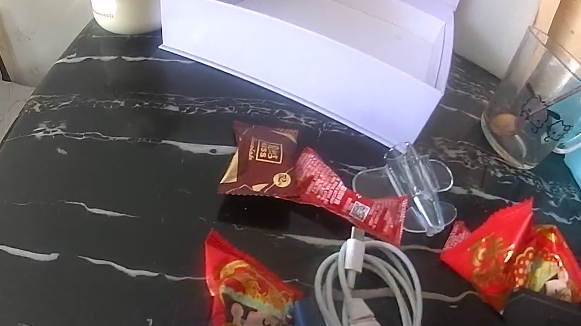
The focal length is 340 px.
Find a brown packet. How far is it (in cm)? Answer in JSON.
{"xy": [260, 169], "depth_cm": 18.3}
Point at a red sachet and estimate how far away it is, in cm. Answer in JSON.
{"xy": [377, 216], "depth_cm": 17.9}
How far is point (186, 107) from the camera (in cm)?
22.3
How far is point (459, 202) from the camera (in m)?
0.207
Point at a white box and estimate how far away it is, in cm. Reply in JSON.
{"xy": [337, 20], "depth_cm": 32.0}
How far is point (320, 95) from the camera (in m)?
0.224
